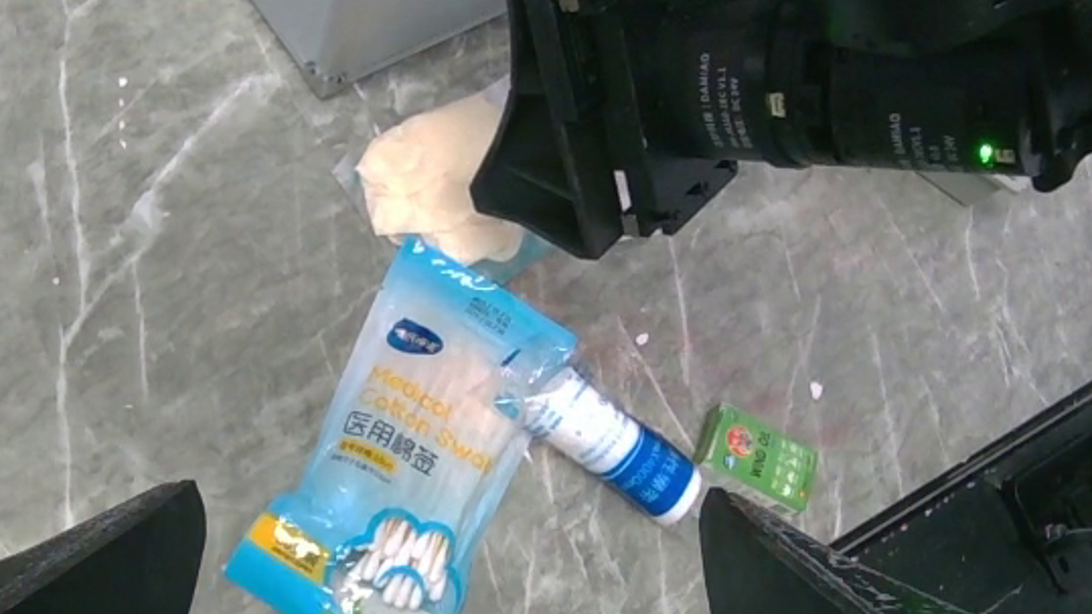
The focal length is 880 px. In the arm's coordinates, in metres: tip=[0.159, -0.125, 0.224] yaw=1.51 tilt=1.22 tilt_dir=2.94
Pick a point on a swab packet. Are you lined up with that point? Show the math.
Swab packet: pixel (351, 556)
Going straight down, the gripper lands at: (269, 602)
Error right in the picture ≈ 0.029 m
Error up in the picture ≈ 0.018 m
Picture right, in the arm's axes = (cos(yaw), sin(yaw)) = (cos(1.51), sin(1.51)) = (0.061, 0.998)
Picture up, in the arm's axes = (-sin(yaw), cos(yaw)) = (-0.998, 0.061)
Move = error right × picture right + error up × picture up = 0.029 × (0.061, 0.998) + 0.018 × (-0.998, 0.061) = (-0.016, 0.030) m
Goal = tip + move = (0.159, -0.125) + (-0.016, 0.030) = (0.143, -0.095) m
Length of the move = √((-0.016)² + 0.030²) = 0.034 m
Lined up (within 0.02 m)? 0.034 ≥ 0.02, so no
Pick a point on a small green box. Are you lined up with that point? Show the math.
Small green box: pixel (756, 461)
Going straight down, the gripper lands at: (269, 602)
Error right in the picture ≈ 0.219 m
Error up in the picture ≈ 0.072 m
Picture right, in the arm's axes = (cos(yaw), sin(yaw)) = (cos(1.51), sin(1.51)) = (0.061, 0.998)
Picture up, in the arm's axes = (-sin(yaw), cos(yaw)) = (-0.998, 0.061)
Move = error right × picture right + error up × picture up = 0.219 × (0.061, 0.998) + 0.072 × (-0.998, 0.061) = (-0.058, 0.223) m
Goal = tip + move = (0.159, -0.125) + (-0.058, 0.223) = (0.101, 0.098) m
Length of the move = √((-0.058)² + 0.223²) = 0.230 m
Lined up (within 0.02 m)? 0.230 ≥ 0.02, so no
